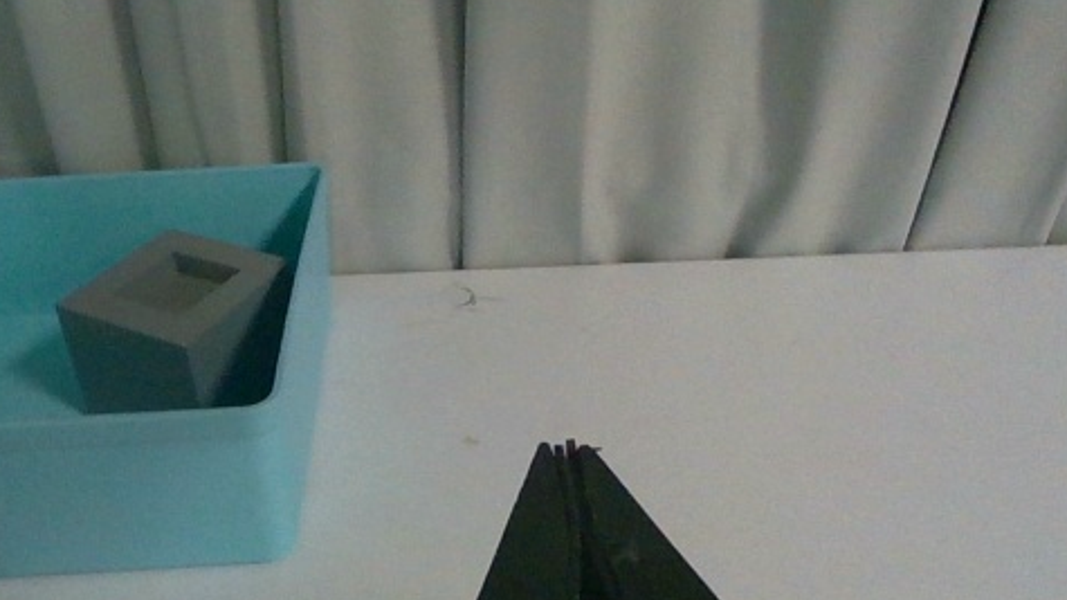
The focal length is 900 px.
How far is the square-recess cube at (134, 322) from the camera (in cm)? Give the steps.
Real size ≈ 10.2 cm
Edges: (64, 326), (257, 316)
Apparent size = √((257 - 64)² + (326 - 316)²) = 193 px
Depth = focal length · real size / apparent size = 900 · 10.2 / 193 = 47.6 cm
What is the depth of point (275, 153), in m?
0.595
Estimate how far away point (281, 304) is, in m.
0.498
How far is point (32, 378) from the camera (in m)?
0.553
